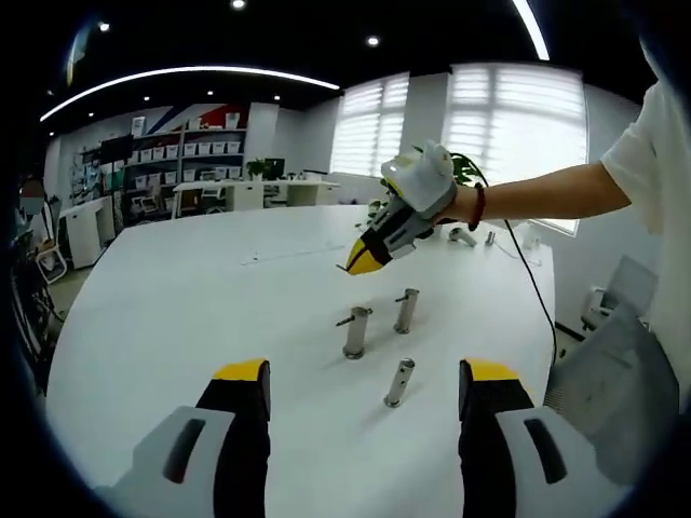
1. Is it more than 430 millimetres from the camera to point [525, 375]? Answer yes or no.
No.
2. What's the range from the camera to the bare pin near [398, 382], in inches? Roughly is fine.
7 inches.
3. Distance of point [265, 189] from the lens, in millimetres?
3944 millimetres.
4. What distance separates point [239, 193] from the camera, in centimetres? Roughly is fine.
247 centimetres.
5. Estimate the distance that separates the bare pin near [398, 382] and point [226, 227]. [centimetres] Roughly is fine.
74 centimetres.
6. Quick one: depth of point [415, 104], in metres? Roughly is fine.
2.52 metres.
